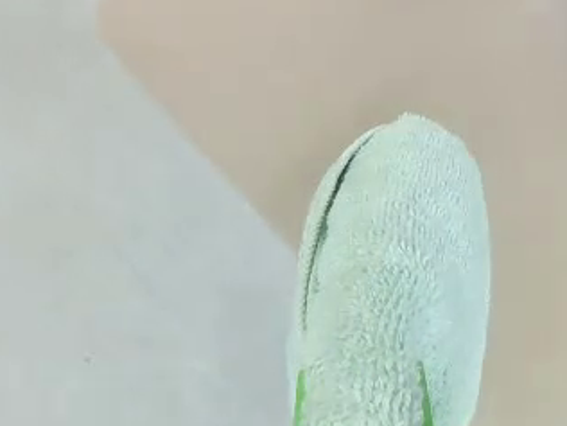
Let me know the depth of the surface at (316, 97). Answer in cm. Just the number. 53.4
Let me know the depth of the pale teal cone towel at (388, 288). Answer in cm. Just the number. 14.6
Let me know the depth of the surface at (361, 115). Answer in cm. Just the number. 52.7
